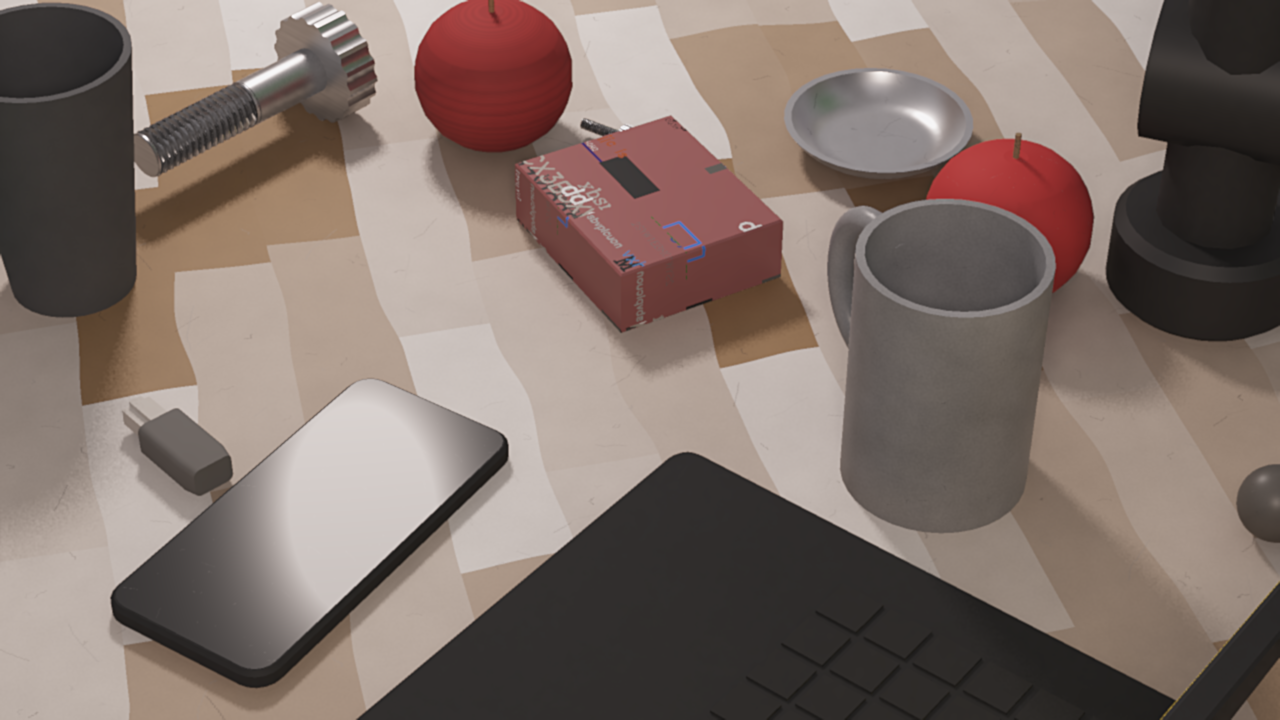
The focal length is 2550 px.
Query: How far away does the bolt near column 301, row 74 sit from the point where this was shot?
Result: 41.4in.
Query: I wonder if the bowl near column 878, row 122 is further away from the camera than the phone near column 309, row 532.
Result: Yes.
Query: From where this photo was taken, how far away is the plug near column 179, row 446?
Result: 35.2in.
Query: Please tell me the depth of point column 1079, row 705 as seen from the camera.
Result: 31.6in.
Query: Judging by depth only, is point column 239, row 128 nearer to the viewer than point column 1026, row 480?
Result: No.
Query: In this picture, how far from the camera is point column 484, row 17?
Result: 40.5in.
